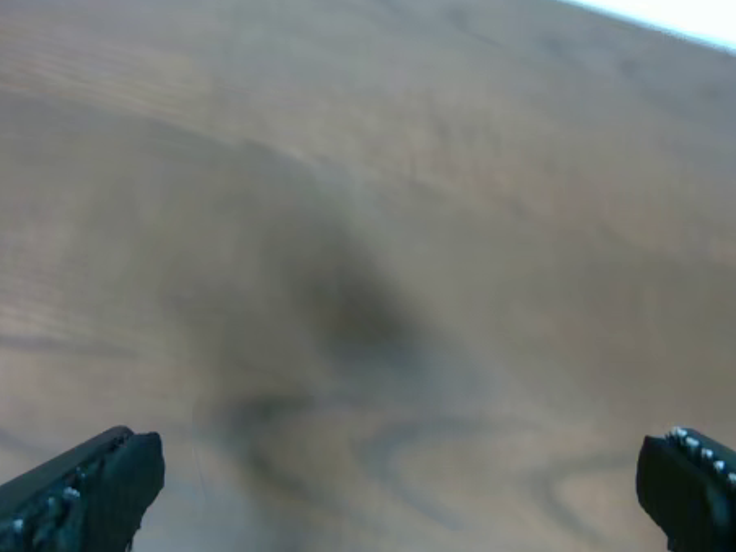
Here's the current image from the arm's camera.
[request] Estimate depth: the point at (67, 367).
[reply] 32.6 cm
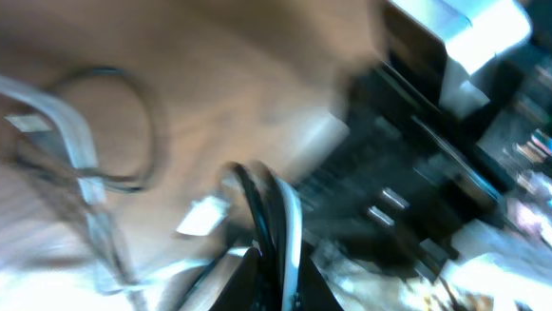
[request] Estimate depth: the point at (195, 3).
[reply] 30.8 cm
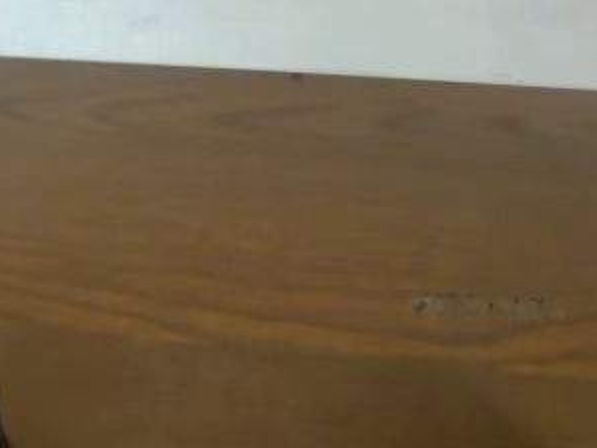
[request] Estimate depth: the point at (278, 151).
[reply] 47.8 cm
